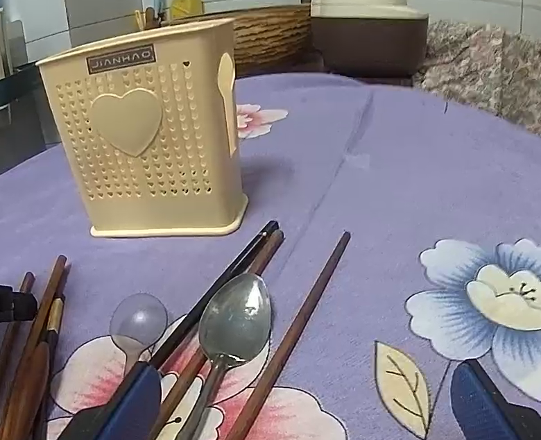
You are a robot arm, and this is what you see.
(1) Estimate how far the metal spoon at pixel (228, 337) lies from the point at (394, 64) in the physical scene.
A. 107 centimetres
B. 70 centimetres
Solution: B
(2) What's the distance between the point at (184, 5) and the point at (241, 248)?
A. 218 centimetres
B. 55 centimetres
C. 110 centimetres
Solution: C
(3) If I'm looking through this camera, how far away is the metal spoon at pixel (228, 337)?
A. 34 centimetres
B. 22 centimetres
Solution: B
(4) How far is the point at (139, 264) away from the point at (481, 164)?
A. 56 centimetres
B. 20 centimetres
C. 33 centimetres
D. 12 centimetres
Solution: C
